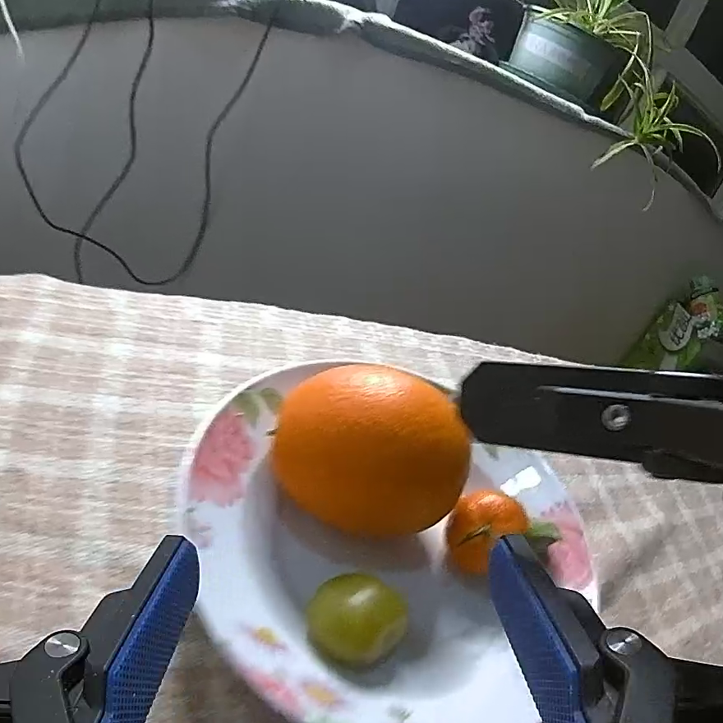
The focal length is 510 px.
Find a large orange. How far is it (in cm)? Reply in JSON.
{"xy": [371, 447], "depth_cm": 17.1}
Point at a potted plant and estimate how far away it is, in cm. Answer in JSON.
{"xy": [572, 47], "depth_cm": 48.2}
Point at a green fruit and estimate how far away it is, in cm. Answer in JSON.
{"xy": [353, 614], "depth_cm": 15.5}
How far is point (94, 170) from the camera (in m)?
0.43
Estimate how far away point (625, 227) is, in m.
0.66
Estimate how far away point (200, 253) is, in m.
0.57
